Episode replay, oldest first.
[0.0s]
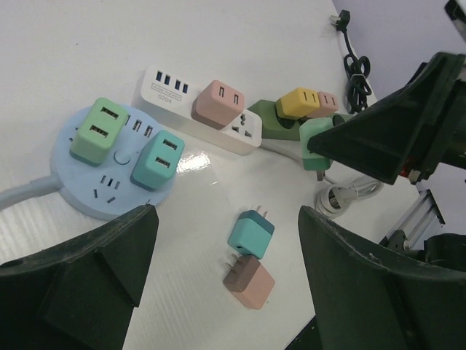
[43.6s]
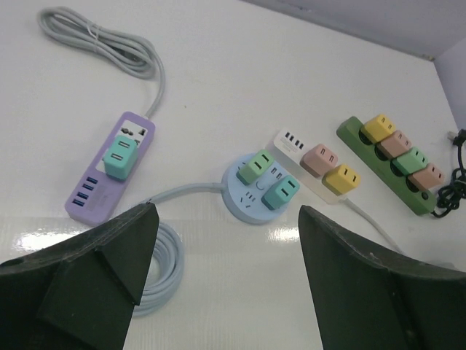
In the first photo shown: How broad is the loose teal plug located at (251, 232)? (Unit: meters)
Just about 0.045 meters.
